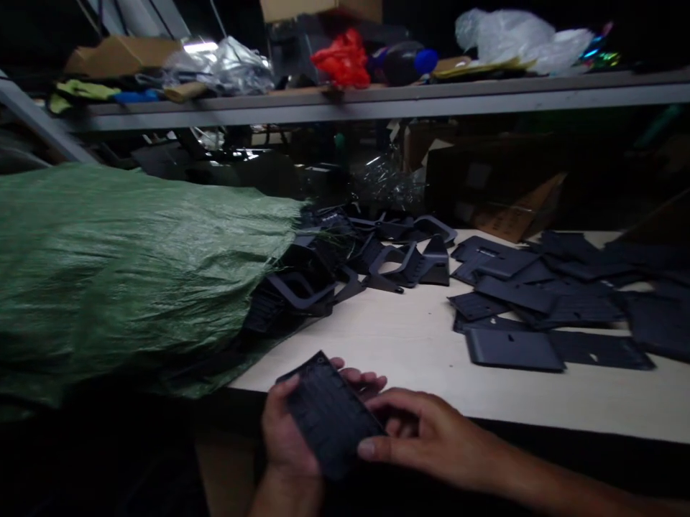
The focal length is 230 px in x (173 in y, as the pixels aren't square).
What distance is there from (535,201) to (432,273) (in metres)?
0.342

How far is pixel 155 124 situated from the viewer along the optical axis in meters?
0.462

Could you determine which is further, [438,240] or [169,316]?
[438,240]

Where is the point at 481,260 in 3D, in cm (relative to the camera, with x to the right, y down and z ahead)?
(34.0, 0.6, 53.6)

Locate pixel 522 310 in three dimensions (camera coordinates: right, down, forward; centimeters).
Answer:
(33.8, 13.2, 40.3)

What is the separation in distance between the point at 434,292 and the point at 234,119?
0.597m

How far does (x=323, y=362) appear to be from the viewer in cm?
29.3

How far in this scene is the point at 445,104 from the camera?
1.135 feet

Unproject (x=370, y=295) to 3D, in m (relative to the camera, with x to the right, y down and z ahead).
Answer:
(0.060, 0.113, 0.520)

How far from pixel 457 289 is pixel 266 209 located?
1.491ft

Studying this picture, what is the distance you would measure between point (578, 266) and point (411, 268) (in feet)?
1.220

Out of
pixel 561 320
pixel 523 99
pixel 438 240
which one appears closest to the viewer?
pixel 523 99

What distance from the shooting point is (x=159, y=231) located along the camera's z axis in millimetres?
359

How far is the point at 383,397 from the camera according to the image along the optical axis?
0.264 m

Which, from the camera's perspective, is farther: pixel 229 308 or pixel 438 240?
pixel 438 240

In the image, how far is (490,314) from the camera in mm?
431

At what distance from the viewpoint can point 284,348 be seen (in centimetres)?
43.5

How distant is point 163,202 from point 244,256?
0.599ft

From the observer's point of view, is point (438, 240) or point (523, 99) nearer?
point (523, 99)

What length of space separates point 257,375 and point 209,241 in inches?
11.46

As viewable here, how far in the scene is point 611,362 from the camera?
0.329 m

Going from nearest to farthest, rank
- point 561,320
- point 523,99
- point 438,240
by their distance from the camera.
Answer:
point 523,99, point 561,320, point 438,240

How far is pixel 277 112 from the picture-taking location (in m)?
0.410
